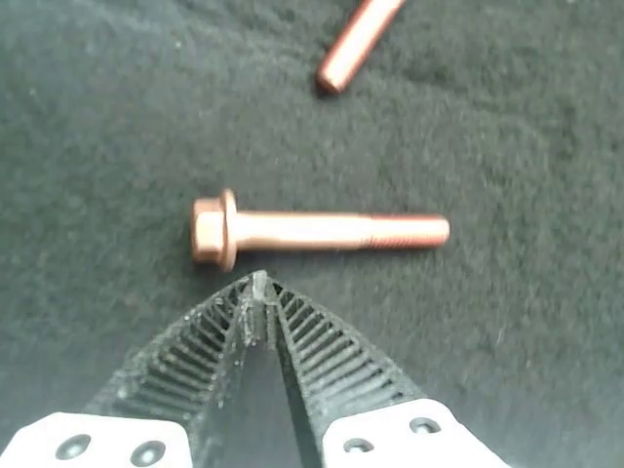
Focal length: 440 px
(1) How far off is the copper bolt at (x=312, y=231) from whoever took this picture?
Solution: 12.4 centimetres
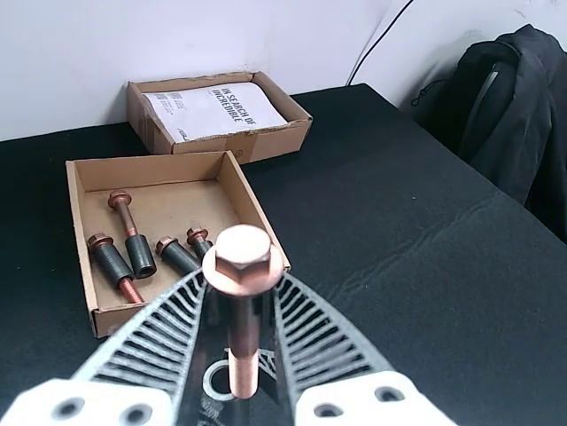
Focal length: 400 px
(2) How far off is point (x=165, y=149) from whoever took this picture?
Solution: 40.0 centimetres
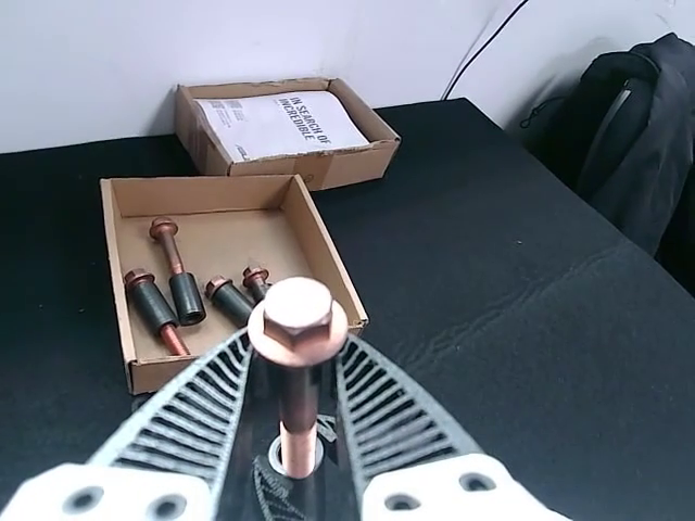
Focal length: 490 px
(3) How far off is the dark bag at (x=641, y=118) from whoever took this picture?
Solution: 67.1 centimetres
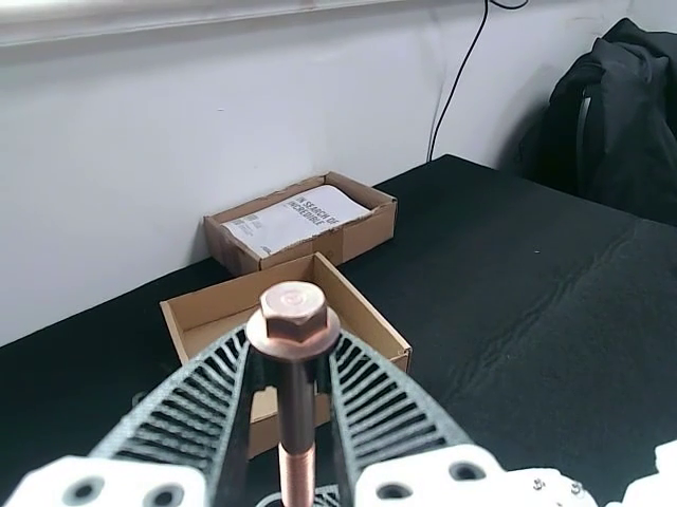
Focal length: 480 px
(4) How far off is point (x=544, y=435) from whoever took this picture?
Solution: 35.2 centimetres
